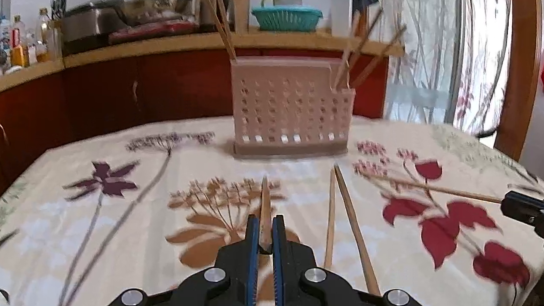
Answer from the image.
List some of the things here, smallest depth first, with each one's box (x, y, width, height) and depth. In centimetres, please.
pink plastic basket: [231, 57, 124, 100]; 36.7 cm
teal plastic basket: [252, 6, 71, 26]; 91.4 cm

